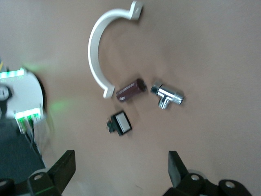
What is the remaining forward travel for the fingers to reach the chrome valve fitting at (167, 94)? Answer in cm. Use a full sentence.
Counting only the direction the gripper points, the chrome valve fitting at (167, 94) is ahead of the jaw tips by 11.9 cm.
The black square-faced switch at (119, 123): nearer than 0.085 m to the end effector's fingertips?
no
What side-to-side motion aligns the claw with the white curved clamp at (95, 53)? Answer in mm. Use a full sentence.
Relative to the jaws, the side-to-side position of the white curved clamp at (95, 53) is 75 mm to the left.
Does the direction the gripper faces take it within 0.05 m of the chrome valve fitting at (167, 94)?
no
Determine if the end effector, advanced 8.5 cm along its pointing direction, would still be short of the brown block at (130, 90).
yes
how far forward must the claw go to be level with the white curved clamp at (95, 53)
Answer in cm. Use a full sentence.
Moving straight along its axis, the tool tip reaches the level of the white curved clamp at (95, 53) after 21.3 cm.
